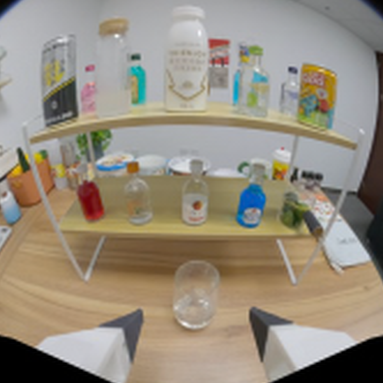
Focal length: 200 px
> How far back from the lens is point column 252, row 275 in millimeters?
It's about 406 millimetres away.
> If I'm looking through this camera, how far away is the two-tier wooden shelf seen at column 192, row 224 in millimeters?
Maybe 311 millimetres.
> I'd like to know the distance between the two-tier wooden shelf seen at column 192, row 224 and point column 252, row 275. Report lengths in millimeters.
It comes to 212 millimetres.
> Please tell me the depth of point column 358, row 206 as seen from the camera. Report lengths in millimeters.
It's roughly 2059 millimetres from the lens.
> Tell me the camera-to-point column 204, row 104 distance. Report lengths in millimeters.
About 226 millimetres.
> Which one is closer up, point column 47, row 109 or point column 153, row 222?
Point column 47, row 109 is closest.
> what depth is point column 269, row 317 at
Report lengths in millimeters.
I'd say 95 millimetres.
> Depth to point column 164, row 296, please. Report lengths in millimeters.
361 millimetres or so.
